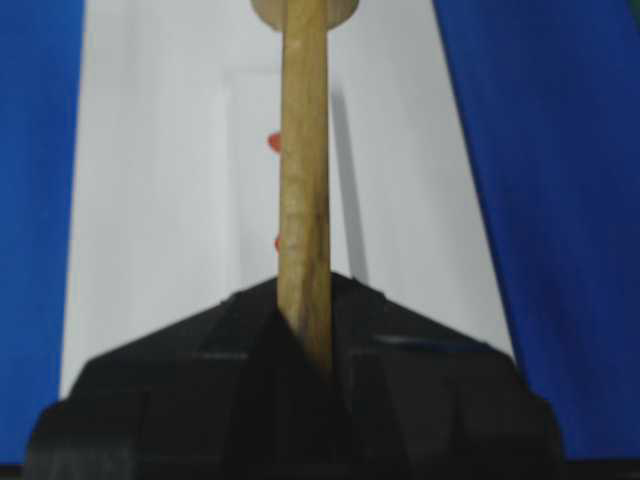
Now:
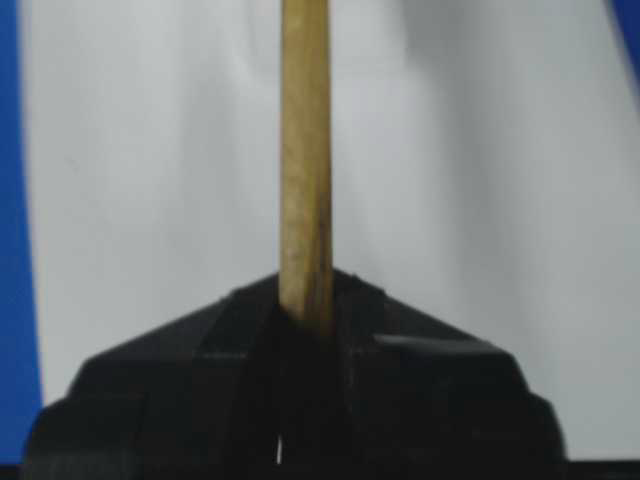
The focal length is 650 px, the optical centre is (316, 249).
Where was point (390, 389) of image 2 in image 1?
on the gripper
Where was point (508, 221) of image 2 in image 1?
out of view
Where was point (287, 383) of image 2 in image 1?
moved
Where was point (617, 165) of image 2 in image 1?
out of view
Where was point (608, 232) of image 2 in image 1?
out of view
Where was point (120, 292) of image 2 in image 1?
out of view
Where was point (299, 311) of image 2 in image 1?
moved
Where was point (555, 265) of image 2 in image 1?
out of view
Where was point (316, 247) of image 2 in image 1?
moved
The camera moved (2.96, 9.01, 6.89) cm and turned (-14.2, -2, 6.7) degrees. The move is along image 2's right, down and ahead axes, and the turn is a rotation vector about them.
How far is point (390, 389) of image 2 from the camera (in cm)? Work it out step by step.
Same point in image 1: it moves with the camera, so can't triangulate
Depth by eye ≈ 8.4 cm
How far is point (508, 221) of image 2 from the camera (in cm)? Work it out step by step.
Same point in image 1: out of view, so can't triangulate
Depth by eye ≈ 23.6 cm
